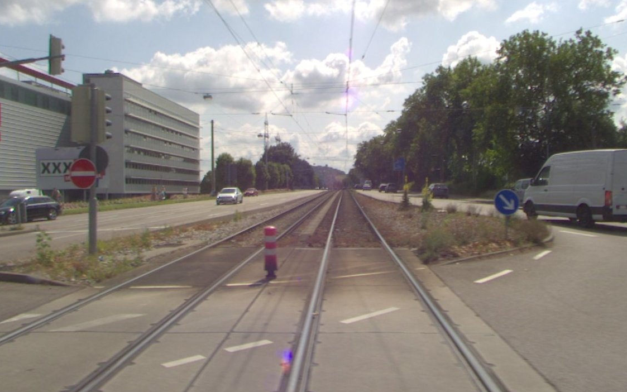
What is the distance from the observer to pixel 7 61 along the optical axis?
676 inches

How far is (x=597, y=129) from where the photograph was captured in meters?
41.9

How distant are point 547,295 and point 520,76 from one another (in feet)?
140

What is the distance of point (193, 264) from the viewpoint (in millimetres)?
10535

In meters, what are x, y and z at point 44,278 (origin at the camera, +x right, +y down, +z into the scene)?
(-4.23, 1.25, 8.62)

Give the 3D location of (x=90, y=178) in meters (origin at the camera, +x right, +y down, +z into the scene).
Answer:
(-4.52, -0.33, 11.10)

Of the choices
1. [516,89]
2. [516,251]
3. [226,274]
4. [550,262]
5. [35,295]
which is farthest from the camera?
[516,89]

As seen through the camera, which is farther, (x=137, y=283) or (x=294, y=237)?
(x=294, y=237)

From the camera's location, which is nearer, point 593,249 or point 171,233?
point 593,249

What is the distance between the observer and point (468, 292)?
755 cm

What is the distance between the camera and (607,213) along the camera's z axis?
1723 cm

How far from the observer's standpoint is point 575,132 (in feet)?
134

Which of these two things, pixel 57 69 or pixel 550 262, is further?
pixel 57 69

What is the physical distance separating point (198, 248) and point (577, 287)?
359 inches

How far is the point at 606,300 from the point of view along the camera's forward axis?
23.4 ft

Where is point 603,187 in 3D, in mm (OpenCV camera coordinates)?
(9194, -265, 17410)

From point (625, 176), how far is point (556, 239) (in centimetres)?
430

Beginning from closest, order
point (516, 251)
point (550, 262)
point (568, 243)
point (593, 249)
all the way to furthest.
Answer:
1. point (550, 262)
2. point (516, 251)
3. point (593, 249)
4. point (568, 243)

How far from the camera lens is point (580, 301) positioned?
23.2 ft

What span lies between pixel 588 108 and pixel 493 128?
915cm

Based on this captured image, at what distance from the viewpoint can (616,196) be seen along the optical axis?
16.9 meters

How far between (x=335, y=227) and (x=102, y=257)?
38.2 feet

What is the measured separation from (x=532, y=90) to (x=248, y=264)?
1600 inches
